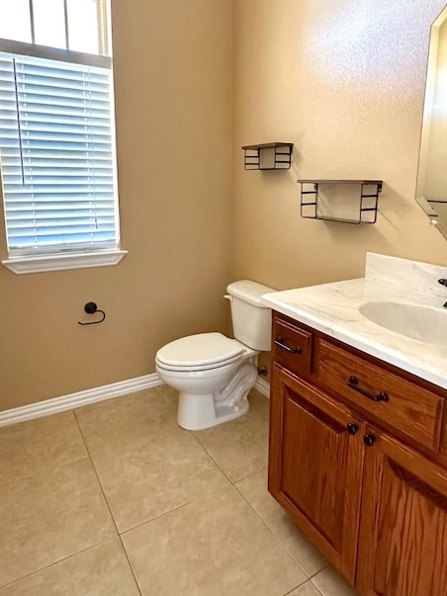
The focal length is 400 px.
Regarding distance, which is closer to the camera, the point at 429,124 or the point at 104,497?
the point at 429,124

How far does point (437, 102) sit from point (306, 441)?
1.31 m

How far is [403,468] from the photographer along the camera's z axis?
42.5 inches

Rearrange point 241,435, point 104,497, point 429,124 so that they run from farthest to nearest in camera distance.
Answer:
point 241,435, point 104,497, point 429,124

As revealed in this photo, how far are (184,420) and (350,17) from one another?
2.19 meters

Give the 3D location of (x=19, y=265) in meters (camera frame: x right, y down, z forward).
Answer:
(-1.10, -0.19, 2.18)

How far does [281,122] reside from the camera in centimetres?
214

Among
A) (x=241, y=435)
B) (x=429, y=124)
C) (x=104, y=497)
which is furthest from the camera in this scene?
(x=241, y=435)

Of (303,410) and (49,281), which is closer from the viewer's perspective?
(303,410)

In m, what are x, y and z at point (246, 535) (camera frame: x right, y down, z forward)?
(0.09, 0.91, 1.67)

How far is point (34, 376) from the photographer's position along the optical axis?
2395mm

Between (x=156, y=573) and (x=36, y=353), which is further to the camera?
(x=36, y=353)

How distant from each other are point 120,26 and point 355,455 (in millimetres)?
2386

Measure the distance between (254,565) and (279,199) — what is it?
1.70 metres

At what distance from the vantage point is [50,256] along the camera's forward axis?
225 centimetres

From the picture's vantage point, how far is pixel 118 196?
236cm

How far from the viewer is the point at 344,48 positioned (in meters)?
1.67

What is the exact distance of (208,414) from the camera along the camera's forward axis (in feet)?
7.63

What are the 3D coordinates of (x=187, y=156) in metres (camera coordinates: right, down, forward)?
(-0.23, -0.92, 2.49)

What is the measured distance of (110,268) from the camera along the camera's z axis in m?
2.44

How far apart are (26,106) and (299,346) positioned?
188cm

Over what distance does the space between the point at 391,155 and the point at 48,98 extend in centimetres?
179

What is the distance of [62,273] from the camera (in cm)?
232
